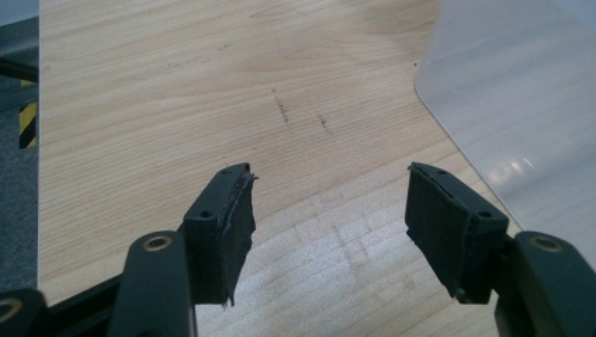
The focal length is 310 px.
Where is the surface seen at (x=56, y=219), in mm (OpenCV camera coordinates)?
(-131, 29, 165)

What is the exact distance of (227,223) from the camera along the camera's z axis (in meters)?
0.075

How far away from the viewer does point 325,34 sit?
0.746 ft

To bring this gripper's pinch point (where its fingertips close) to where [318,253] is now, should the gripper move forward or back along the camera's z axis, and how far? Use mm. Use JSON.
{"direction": "forward", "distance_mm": 39}

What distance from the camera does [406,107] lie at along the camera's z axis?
0.192 metres

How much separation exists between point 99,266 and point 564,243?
182mm

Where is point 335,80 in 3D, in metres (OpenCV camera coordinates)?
(0.026, -0.058, 0.205)

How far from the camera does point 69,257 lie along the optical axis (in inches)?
6.08

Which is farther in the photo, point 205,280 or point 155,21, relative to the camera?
point 155,21

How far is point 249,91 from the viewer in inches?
8.01

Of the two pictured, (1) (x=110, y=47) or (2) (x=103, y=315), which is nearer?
(2) (x=103, y=315)

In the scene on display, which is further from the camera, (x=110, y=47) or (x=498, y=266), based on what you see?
(x=110, y=47)

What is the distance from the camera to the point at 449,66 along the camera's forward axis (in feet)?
0.542

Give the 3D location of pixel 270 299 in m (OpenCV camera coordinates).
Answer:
(-0.012, 0.062, 0.142)

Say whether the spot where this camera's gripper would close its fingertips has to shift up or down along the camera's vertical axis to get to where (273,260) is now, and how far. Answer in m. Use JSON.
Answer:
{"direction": "down", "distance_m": 0.039}

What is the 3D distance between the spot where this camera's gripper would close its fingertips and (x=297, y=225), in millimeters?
53

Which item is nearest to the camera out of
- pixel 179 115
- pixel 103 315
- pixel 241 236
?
pixel 103 315

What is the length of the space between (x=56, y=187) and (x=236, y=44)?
0.149 metres

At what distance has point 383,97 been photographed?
19.6 cm

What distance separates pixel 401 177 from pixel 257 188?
8.0cm

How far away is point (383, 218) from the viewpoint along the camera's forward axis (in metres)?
0.158

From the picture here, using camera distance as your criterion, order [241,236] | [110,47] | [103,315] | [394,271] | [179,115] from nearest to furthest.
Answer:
[103,315] < [241,236] < [394,271] < [179,115] < [110,47]

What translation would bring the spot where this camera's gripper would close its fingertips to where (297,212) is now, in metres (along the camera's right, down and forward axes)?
(-0.011, 0.017, 0.049)

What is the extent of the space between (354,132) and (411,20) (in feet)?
0.378

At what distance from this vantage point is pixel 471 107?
6.38 inches

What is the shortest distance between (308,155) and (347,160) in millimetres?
23

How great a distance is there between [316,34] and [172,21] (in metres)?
0.117
